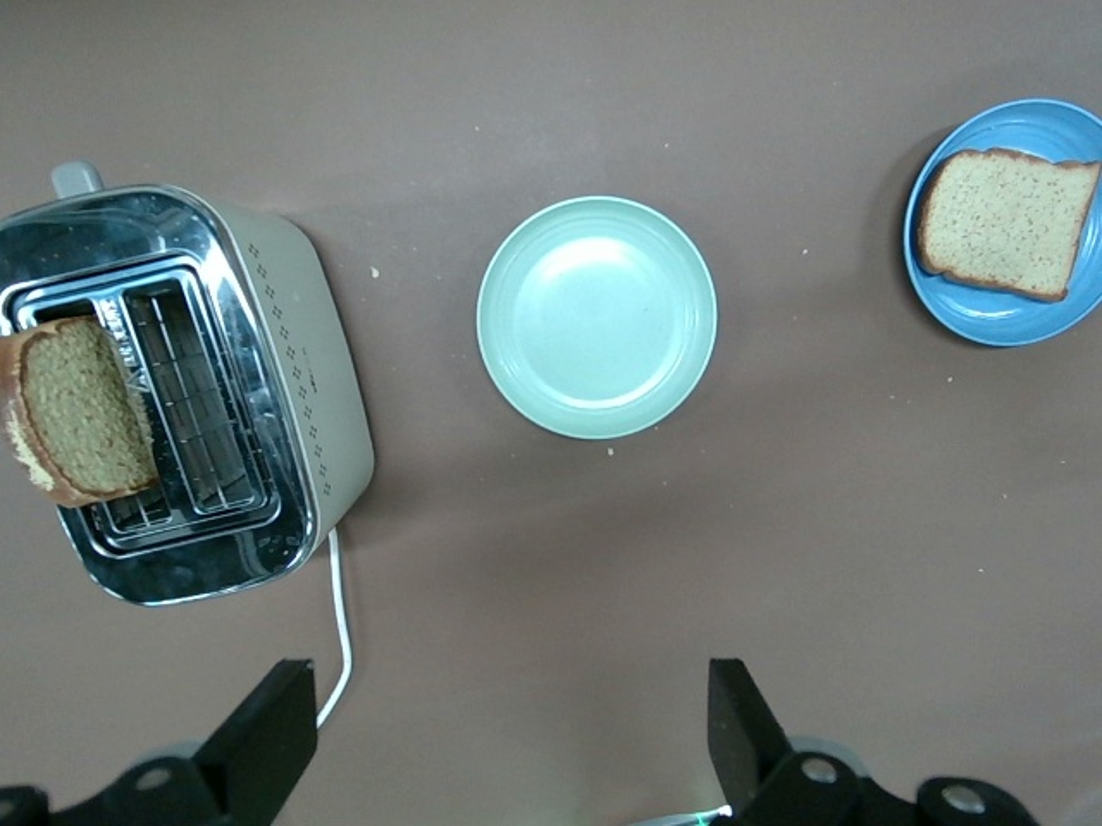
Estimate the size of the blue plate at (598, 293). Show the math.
Physical span ≈ 19.9 cm
Opposite edges: (596, 197), (596, 437)
Span in the image = 437 - 197 = 240 px
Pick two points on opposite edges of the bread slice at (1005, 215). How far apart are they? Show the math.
Physical span ≈ 10.9 cm
Opposite edges: (990, 287), (1019, 152)
Span in the image = sqrt((1019 - 990)^2 + (287 - 152)^2) = 138 px
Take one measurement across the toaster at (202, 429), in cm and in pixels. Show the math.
Physical span ≈ 24.4 cm
Opposite edges: (125, 188), (253, 586)
Span in the image = sqrt((253 - 125)^2 + (586 - 188)^2) = 418 px
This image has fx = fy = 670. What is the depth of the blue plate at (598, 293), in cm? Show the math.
Depth = focal length * physical span / span in the image = 670 * 19.9 / 240 = 55.6 cm
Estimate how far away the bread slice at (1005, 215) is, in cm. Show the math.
Depth = focal length * physical span / span in the image = 670 * 10.9 / 138 = 52.9 cm
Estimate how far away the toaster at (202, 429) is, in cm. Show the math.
Depth = focal length * physical span / span in the image = 670 * 24.4 / 418 = 39.1 cm
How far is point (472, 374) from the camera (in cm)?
57.9
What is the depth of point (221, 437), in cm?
40.6
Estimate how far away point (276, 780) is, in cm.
13.0
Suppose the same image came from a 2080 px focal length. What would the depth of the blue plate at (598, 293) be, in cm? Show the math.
Depth = focal length * physical span / span in the image = 2080 * 19.9 / 240 = 172.5 cm
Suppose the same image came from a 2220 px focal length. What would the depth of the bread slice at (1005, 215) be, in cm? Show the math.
Depth = focal length * physical span / span in the image = 2220 * 10.9 / 138 = 175.3 cm
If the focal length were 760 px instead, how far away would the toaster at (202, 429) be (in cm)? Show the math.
Depth = focal length * physical span / span in the image = 760 * 24.4 / 418 = 44.4 cm
